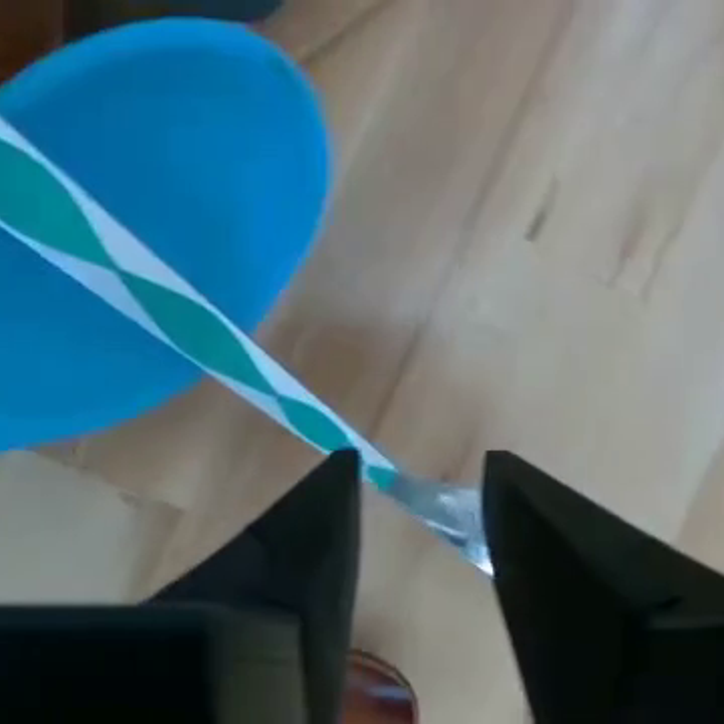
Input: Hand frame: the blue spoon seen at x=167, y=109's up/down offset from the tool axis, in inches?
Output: Up: 2.3 inches.
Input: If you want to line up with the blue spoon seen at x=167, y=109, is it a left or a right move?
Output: Left.
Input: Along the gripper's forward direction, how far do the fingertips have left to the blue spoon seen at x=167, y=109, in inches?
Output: Approximately 0.5 inches.
